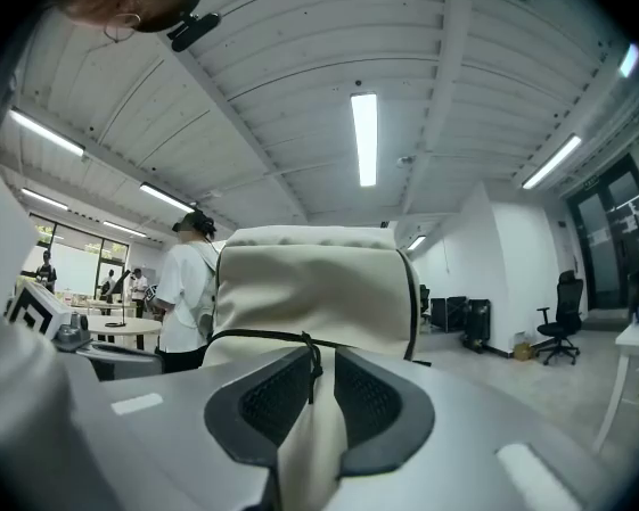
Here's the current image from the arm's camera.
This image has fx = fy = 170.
How far off is the spot at 476,222 from whoever took this picture? In cm, please.
Answer: 236 cm
What depth would a depth sensor at the camera report for the spot at 453,264? In cm, please.
Answer: 316 cm
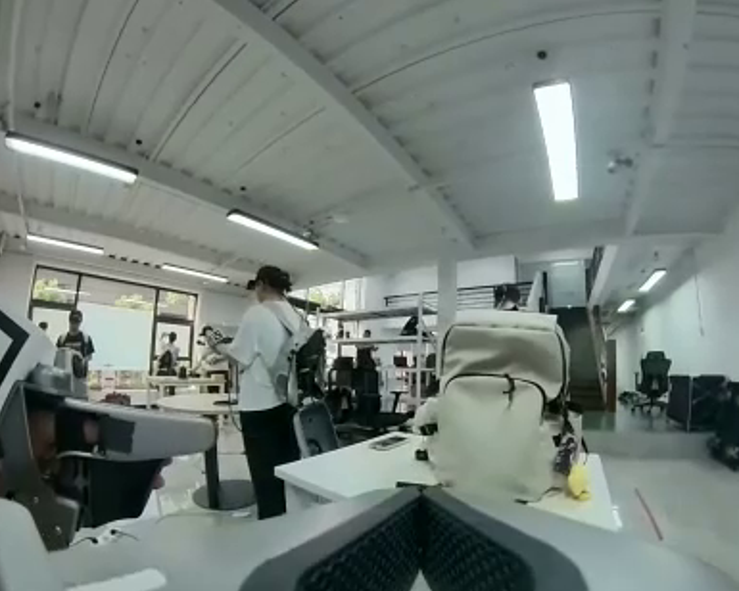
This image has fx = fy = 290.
How far off is the spot at 622,405 from whoever took this picture? In cm, please.
Answer: 361 cm
What depth would a depth sensor at the camera report for the backpack at 500,405? In cm, please.
Answer: 54 cm
